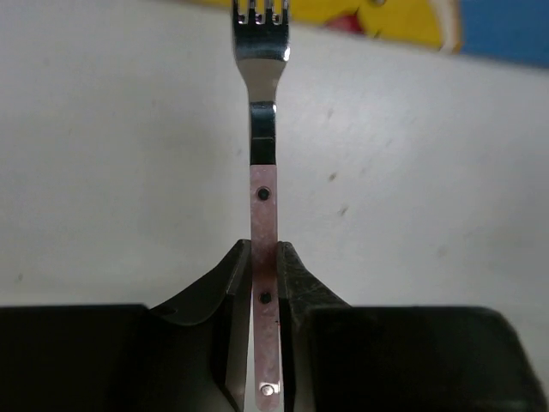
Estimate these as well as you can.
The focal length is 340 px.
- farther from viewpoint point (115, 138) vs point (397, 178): point (397, 178)
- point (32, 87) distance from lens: 21.1 cm
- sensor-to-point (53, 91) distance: 21.3 cm
